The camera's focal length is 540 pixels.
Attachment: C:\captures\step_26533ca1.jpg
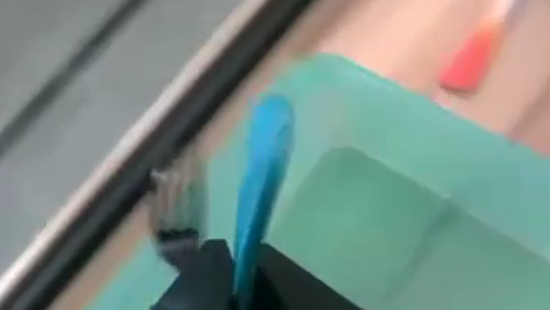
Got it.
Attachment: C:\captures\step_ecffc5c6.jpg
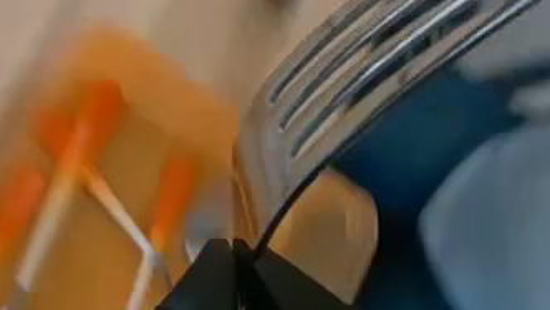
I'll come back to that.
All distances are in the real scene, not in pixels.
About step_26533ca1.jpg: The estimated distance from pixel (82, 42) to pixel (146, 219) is 1.478 metres.
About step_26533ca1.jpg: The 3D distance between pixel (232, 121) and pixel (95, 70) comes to 1.365 metres.
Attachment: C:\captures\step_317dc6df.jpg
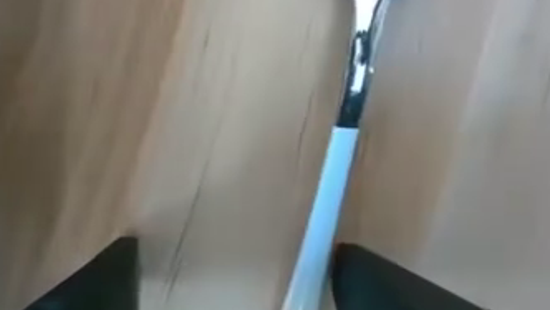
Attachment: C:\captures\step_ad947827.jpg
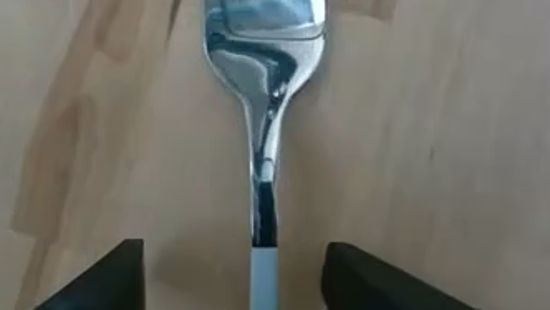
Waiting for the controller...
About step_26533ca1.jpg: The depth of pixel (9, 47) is 1.707 metres.
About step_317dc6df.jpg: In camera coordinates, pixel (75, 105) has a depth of 0.092 metres.
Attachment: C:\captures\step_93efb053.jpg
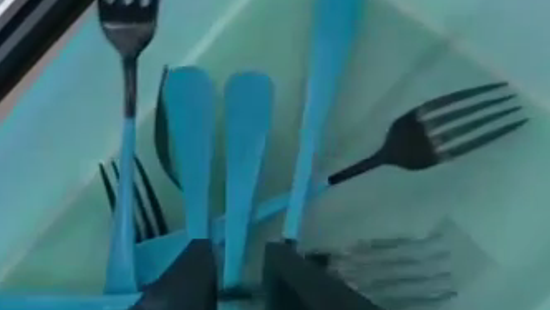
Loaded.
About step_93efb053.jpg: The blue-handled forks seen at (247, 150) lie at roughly 0.217 metres from the camera.
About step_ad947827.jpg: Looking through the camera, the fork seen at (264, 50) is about 0.107 metres away.
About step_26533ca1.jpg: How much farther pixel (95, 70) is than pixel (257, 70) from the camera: 1.231 metres.
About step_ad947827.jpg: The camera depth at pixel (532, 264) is 0.108 metres.
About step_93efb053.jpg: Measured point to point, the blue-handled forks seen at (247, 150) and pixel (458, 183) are 0.081 metres apart.
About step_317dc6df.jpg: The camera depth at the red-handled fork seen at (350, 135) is 0.101 metres.
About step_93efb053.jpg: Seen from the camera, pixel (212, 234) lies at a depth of 0.219 metres.
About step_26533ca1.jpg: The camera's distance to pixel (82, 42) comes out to 1.621 metres.
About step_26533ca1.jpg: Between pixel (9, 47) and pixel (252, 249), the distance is 1.882 metres.
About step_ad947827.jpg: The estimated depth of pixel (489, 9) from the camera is 0.109 metres.
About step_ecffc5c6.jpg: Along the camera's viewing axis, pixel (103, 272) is 0.278 metres out.
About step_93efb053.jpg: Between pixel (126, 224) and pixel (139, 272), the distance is 0.023 metres.
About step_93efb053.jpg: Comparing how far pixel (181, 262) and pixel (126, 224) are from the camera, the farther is pixel (126, 224).
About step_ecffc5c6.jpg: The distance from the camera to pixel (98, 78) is 0.274 metres.
